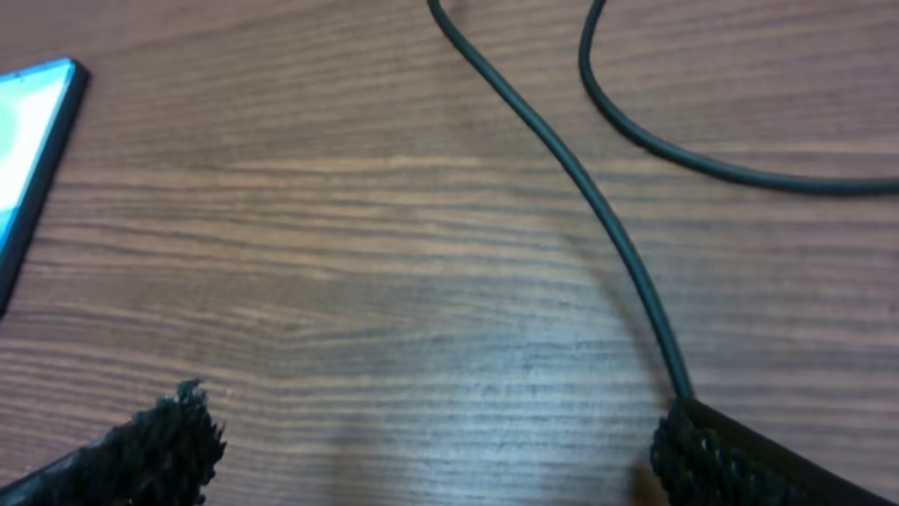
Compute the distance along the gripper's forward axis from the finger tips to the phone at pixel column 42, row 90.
Around 0.186m.
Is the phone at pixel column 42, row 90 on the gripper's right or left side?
Left.
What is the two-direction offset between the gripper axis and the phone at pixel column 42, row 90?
0.220m to the left, 0.048m up.
